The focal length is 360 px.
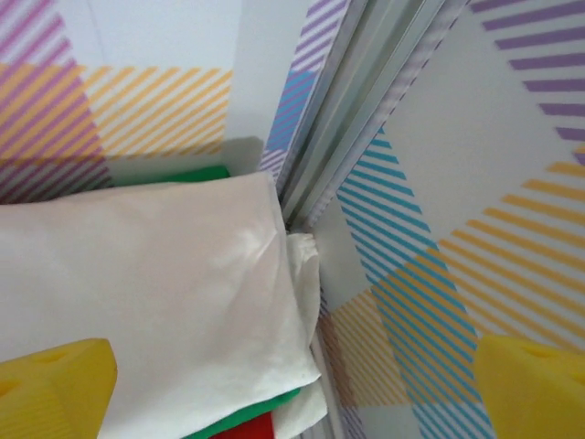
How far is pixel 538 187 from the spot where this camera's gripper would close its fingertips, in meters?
0.13

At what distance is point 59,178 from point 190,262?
13.3 centimetres

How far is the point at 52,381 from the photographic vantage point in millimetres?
72

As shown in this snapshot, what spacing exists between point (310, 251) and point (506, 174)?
0.702ft

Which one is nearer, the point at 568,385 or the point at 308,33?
the point at 568,385

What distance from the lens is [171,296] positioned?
8.88 inches

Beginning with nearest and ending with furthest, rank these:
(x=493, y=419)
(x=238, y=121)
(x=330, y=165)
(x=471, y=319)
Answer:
(x=493, y=419), (x=471, y=319), (x=238, y=121), (x=330, y=165)

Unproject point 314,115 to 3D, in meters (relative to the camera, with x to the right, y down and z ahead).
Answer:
(0.020, -0.080, 0.274)

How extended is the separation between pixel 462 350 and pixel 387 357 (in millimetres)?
81

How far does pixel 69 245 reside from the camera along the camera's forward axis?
0.23m

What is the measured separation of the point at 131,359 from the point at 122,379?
0.035ft

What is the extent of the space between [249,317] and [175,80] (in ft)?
0.52

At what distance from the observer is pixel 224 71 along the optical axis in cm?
23.0

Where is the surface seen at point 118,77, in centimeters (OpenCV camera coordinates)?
(-10.2, -8.6, 21.3)

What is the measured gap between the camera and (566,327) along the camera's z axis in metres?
0.15

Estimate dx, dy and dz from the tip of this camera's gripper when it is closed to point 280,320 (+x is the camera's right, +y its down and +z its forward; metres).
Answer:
(-0.007, 0.032, 0.148)

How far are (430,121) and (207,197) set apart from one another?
0.522 feet

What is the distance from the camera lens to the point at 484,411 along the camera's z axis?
7.60 inches

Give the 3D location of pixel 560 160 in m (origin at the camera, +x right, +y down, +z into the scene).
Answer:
(0.110, -0.024, 0.144)

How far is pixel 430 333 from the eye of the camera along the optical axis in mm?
226

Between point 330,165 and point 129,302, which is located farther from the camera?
point 330,165

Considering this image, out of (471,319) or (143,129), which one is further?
(143,129)

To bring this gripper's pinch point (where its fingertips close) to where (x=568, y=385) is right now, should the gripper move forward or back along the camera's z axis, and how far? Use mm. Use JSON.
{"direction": "back", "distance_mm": 28}

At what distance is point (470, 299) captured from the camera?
0.19m

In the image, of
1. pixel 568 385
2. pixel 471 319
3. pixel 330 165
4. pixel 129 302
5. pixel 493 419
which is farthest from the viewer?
pixel 330 165

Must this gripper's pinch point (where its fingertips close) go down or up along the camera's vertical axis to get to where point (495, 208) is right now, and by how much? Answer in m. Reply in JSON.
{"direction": "up", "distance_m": 0.041}

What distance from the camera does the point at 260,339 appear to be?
23.1cm
